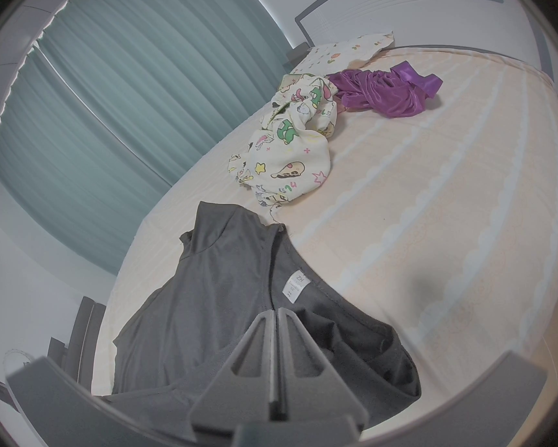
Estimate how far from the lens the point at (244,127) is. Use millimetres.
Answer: 894mm
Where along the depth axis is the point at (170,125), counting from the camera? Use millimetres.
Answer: 1161mm
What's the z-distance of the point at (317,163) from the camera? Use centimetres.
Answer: 24.5cm
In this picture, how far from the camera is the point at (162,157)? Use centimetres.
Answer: 128.0cm
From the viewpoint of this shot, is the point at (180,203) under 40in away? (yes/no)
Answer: yes
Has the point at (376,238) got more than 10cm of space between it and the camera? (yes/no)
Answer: yes
